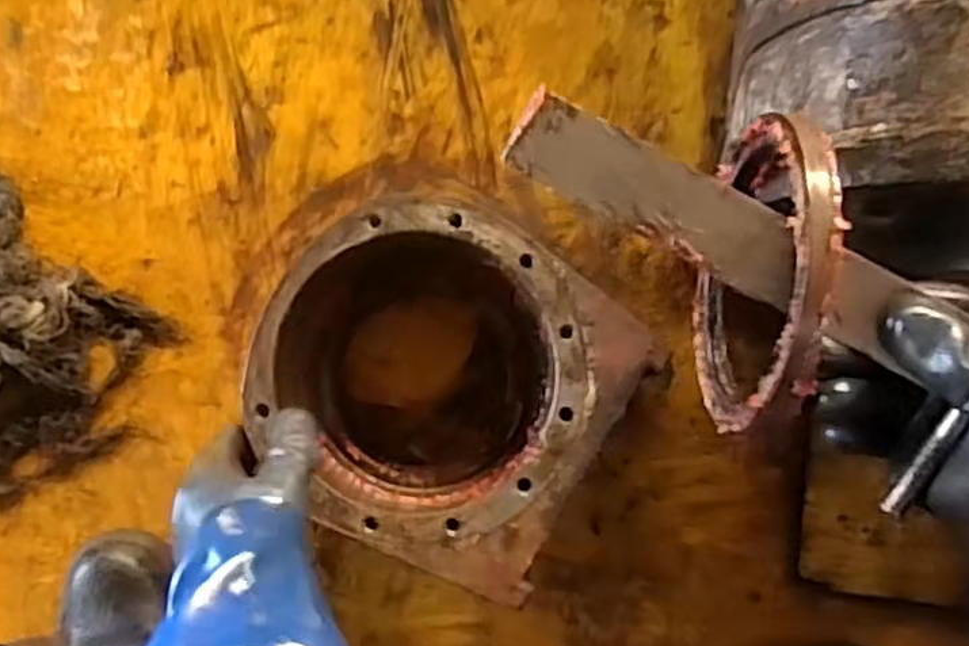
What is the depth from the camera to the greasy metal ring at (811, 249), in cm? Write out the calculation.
Edge pixels: (802, 117), (733, 434)
Actual size parallel to the image plane ≈ 15.9 cm
Apparent size = √((802 − 733)² + (434 − 117)²) = 324 px
Focal length ≈ 890 px
Depth = focal length × actual size ÷ apparent size = 890 × 15.9 ÷ 324 = 43.7 cm
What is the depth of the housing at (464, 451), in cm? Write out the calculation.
Edge pixels: (272, 294), (589, 465)
Actual size parallel to the image plane ≈ 24.6 cm
Apparent size = √((589 − 272)² + (465 − 294)²) = 360 px
Depth = focal length × actual size ÷ apparent size = 890 × 24.6 ÷ 360 = 60.8 cm
